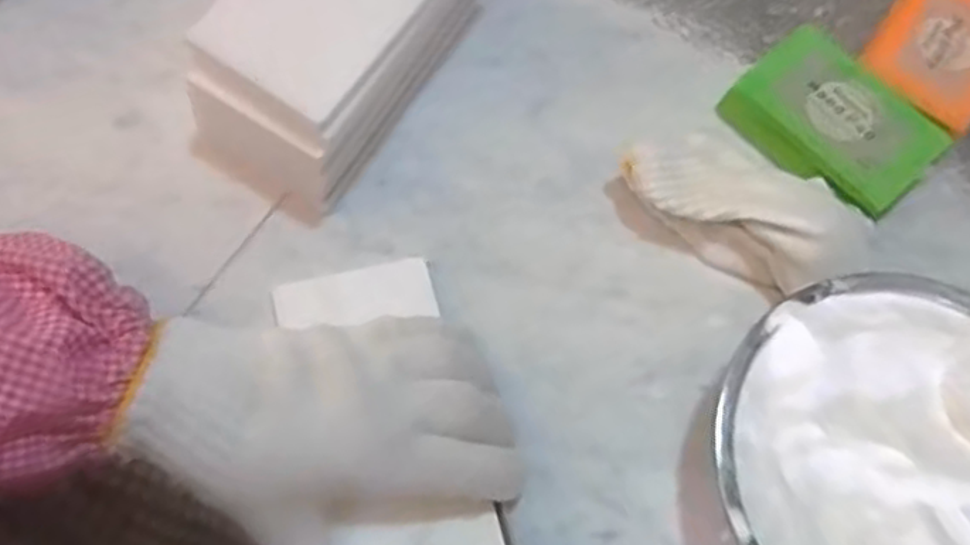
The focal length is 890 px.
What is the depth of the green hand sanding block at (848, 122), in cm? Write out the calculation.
Edges: (756, 61), (911, 190)
Real size ~ 10.3 cm
Apparent size = sqrt((911 - 756)**2 + (190 - 61)**2) = 202 px
Depth = focal length * real size / apparent size = 890 * 10.3 / 202 = 45.4 cm
